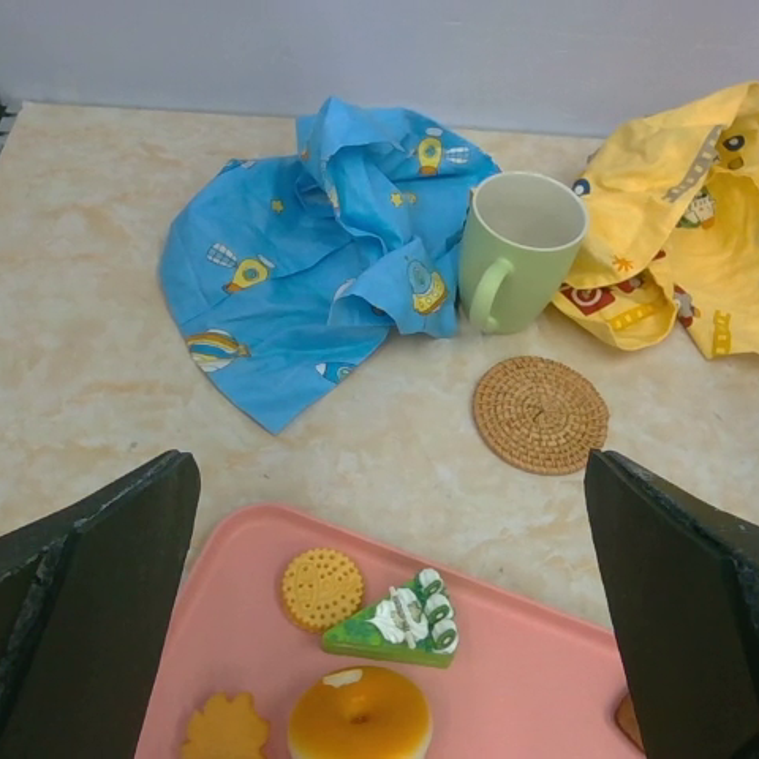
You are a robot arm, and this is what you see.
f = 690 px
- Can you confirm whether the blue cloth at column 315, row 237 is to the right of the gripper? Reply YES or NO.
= NO
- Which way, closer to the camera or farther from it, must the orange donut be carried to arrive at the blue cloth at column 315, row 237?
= farther
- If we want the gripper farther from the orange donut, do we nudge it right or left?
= right
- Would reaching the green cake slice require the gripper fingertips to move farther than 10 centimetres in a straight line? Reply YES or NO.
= YES
